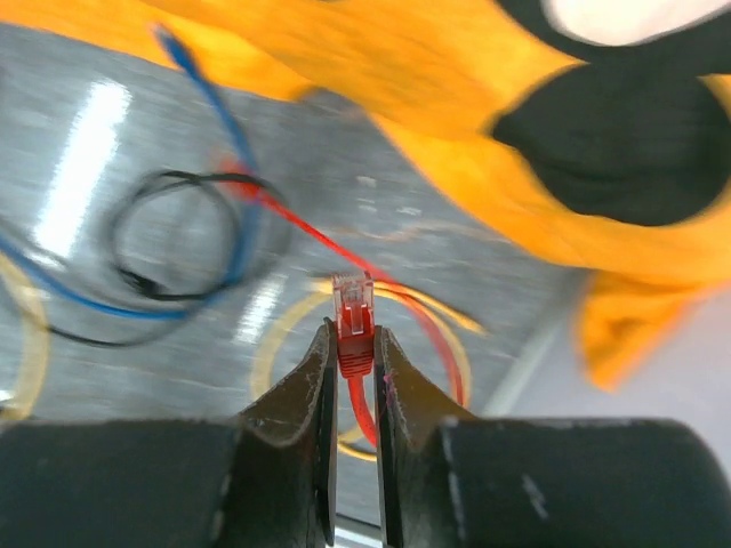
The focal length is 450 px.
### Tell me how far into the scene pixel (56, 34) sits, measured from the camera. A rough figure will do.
328 millimetres.

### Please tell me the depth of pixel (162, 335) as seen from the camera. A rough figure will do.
It's roughly 398 millimetres from the lens.

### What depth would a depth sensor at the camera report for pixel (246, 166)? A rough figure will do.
It's roughly 374 millimetres from the lens.

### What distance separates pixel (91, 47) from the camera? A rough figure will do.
Pixel (91, 47) sits about 334 millimetres away.

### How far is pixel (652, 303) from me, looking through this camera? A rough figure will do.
383 millimetres.

